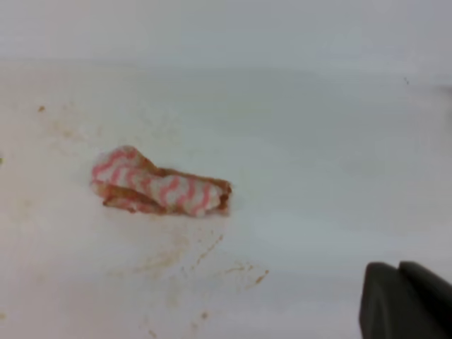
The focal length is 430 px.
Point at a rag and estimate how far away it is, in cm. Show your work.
Pixel: (159, 185)
Edge pixels: (92, 169), (229, 203)
Apparent span = sqrt((229 - 92)^2 + (203 - 169)^2) = 141 px
Actual span ≈ 11.5 cm
Depth = focal length * actual span / apparent span = 430 * 11.5 / 141 = 35.1 cm
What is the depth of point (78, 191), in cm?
35.8
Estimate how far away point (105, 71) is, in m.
0.532
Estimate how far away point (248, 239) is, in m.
0.331
